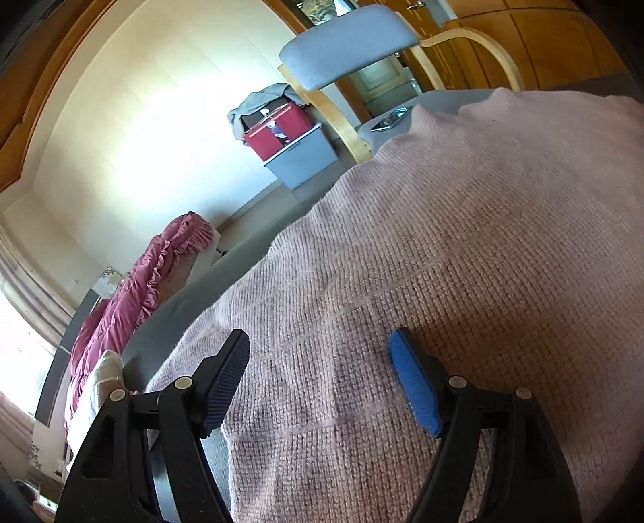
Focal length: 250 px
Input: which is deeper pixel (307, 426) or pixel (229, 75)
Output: pixel (229, 75)
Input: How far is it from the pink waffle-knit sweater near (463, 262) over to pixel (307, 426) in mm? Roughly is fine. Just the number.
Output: 119
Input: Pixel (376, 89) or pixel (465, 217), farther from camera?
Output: pixel (376, 89)
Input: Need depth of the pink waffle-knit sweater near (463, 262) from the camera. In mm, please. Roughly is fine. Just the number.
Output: 116
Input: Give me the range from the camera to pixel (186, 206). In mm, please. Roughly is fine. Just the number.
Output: 2347
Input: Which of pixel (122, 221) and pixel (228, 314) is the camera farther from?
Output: pixel (122, 221)
